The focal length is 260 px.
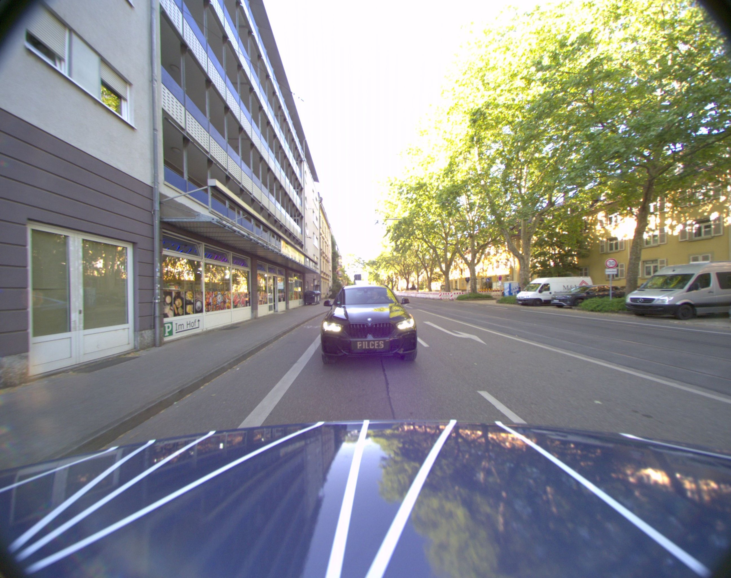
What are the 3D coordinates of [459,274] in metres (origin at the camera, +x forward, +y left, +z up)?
(68.01, -24.44, 4.69)

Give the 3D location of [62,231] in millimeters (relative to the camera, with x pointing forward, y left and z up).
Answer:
(4364, 5181, 1033)

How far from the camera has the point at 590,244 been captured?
30457mm

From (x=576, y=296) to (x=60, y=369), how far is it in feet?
78.8

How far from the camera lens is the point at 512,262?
45030 millimetres

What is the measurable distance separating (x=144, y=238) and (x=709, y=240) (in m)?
35.4

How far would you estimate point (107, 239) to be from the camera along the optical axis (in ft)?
16.8

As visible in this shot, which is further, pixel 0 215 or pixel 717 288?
pixel 717 288

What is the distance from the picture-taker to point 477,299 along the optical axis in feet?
110

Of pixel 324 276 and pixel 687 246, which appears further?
pixel 324 276

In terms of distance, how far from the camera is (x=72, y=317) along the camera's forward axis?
4582mm

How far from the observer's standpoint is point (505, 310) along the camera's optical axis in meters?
17.4

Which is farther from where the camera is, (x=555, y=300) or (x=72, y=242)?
(x=555, y=300)

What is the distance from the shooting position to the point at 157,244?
6.46 meters

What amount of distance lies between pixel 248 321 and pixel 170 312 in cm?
508

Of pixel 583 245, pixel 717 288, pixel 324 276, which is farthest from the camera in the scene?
pixel 324 276

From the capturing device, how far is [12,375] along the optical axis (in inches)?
145

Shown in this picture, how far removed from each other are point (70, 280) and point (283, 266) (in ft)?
42.1

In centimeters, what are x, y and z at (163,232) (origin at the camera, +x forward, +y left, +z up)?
(665, 527, 154)

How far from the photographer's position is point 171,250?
27.1 ft

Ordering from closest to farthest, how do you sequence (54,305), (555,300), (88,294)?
(54,305), (88,294), (555,300)

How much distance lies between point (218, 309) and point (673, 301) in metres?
19.4

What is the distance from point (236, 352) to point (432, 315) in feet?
37.3
